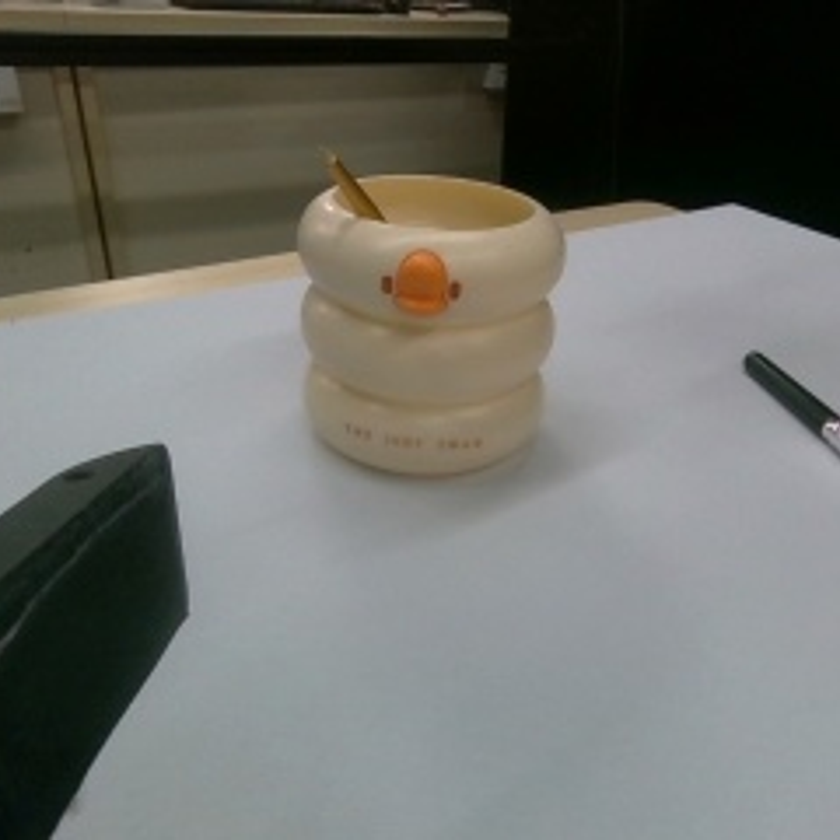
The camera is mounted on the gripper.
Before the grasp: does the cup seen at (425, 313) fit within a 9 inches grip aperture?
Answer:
Yes.
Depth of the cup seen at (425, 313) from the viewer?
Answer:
0.254 metres.
